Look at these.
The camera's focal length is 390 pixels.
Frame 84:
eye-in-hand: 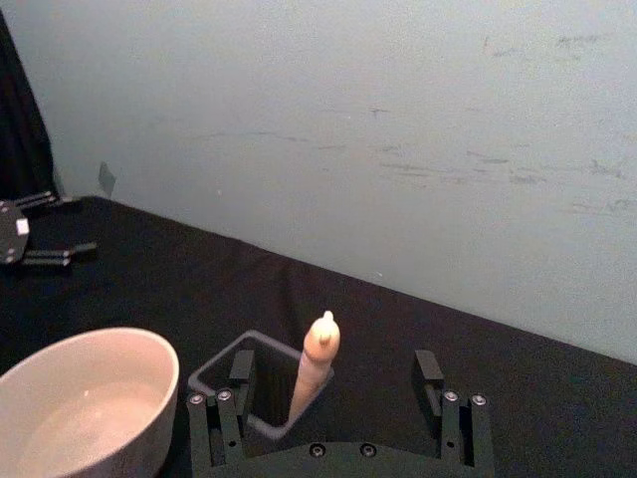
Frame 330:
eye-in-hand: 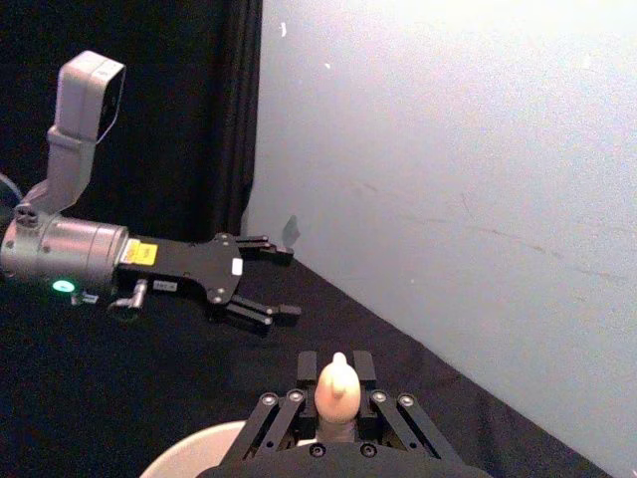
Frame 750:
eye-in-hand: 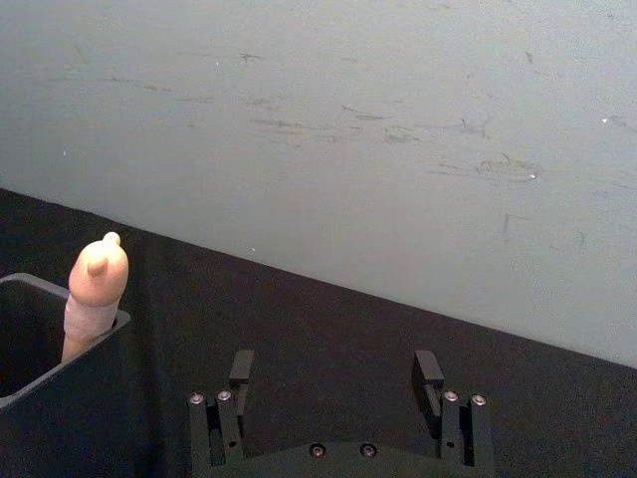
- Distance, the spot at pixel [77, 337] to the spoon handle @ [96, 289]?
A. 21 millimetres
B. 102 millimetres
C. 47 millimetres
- A. 21 millimetres
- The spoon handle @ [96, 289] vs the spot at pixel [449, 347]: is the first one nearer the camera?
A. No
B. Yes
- B. Yes
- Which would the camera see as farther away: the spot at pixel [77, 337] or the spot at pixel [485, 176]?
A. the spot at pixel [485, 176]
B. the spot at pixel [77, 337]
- A. the spot at pixel [485, 176]
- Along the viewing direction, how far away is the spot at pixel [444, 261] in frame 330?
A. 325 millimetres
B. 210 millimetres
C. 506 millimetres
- C. 506 millimetres
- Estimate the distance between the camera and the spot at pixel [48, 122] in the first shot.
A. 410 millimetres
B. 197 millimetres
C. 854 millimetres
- C. 854 millimetres
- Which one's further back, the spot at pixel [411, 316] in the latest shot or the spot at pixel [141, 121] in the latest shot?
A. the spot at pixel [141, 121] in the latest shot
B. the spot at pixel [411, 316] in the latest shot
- A. the spot at pixel [141, 121] in the latest shot
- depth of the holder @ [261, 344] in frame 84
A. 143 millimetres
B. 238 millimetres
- B. 238 millimetres
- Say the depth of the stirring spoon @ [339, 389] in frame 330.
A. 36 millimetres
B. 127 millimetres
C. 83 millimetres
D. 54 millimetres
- B. 127 millimetres
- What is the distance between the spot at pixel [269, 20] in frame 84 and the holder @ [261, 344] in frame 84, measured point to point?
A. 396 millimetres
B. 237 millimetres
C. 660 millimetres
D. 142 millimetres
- A. 396 millimetres
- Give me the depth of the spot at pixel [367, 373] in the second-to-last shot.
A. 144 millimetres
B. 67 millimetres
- A. 144 millimetres
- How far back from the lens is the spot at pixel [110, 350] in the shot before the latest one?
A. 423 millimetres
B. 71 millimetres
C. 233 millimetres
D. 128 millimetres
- A. 423 millimetres
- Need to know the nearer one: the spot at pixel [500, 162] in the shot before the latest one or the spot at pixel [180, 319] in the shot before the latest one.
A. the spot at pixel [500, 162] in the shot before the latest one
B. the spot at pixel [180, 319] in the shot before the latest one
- A. the spot at pixel [500, 162] in the shot before the latest one
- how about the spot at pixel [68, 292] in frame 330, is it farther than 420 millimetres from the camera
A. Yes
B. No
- B. No
